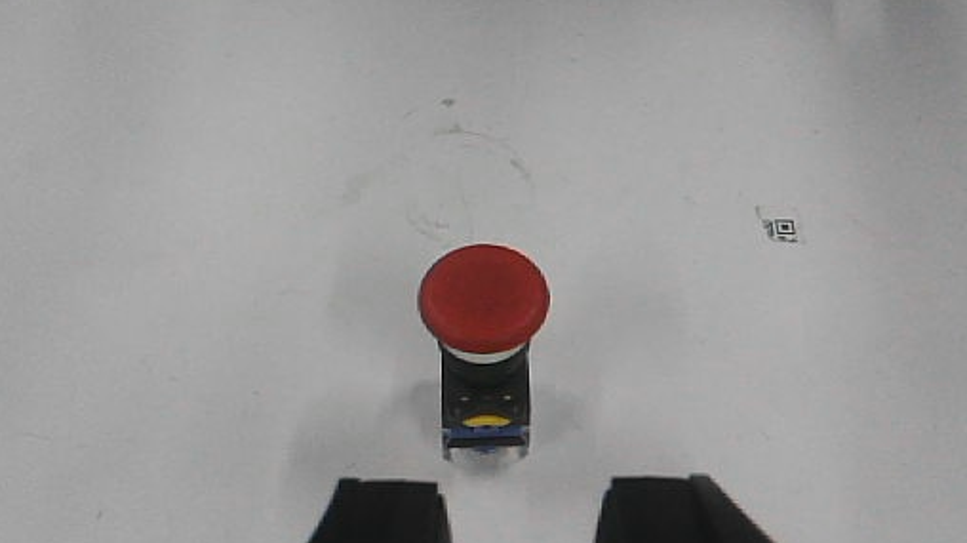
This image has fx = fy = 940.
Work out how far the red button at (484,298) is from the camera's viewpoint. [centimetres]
27 cm
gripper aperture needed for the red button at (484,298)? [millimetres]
37 mm
